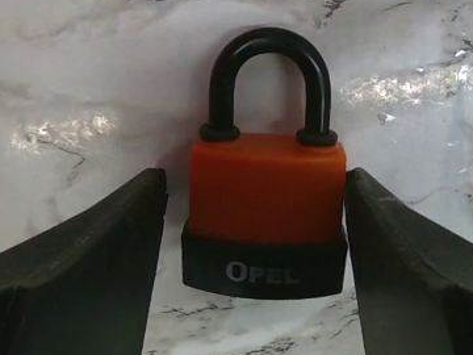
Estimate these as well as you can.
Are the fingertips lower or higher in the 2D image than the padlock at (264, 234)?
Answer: higher
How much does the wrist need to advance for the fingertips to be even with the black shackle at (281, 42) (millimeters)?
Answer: about 21 mm
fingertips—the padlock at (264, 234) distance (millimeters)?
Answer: about 18 mm
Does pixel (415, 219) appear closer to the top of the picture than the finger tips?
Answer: no
